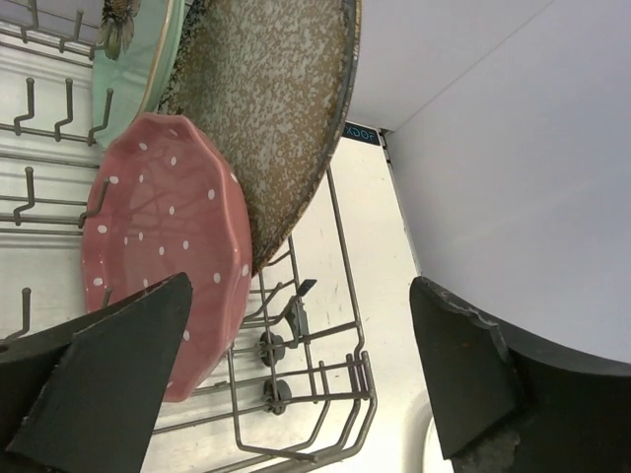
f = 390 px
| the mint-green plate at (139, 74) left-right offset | Left 14 cm |
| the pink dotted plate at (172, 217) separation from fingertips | 15 cm |
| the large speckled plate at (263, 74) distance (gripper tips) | 18 cm |
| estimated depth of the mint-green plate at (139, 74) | 30 cm |
